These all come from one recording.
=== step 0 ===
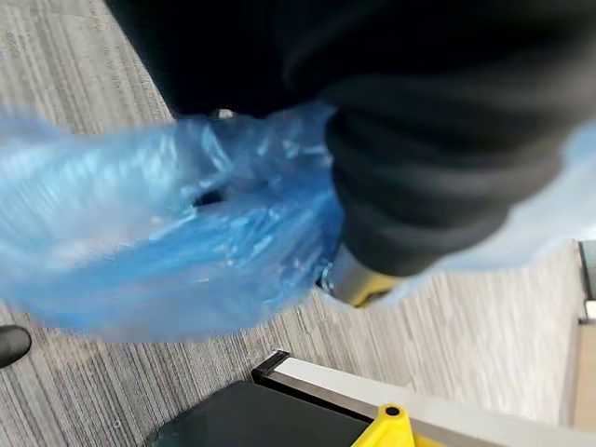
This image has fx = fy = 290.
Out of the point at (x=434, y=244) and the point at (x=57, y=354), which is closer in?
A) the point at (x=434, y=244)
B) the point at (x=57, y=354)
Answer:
A
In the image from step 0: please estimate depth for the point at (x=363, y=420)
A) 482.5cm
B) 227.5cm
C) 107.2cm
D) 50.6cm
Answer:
D
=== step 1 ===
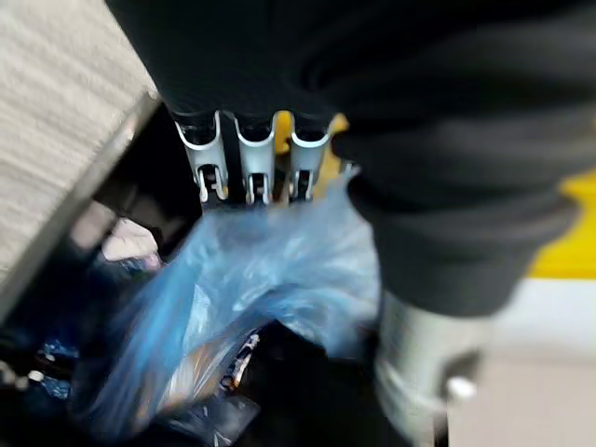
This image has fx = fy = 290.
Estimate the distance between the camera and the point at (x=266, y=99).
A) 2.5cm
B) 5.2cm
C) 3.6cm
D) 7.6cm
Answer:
D
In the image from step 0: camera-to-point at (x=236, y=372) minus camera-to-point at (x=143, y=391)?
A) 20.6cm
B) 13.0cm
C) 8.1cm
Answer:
B
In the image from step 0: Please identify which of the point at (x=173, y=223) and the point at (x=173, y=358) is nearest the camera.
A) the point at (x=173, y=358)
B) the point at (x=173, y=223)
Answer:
B
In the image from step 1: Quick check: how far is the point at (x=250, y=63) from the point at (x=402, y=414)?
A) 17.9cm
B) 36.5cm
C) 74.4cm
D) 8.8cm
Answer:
A
